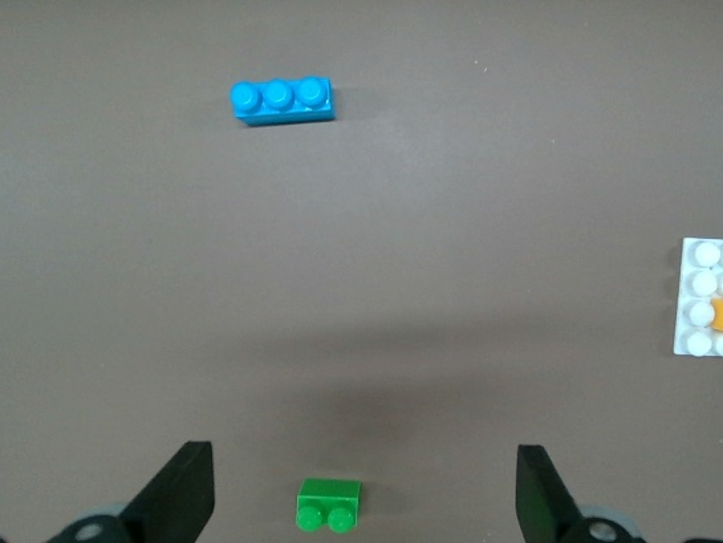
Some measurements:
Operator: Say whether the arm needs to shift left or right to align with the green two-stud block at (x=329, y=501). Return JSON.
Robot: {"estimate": "left"}
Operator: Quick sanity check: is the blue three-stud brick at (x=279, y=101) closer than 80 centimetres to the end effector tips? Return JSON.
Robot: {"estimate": true}
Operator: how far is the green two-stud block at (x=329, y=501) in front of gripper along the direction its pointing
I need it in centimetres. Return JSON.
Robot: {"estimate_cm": 34.1}
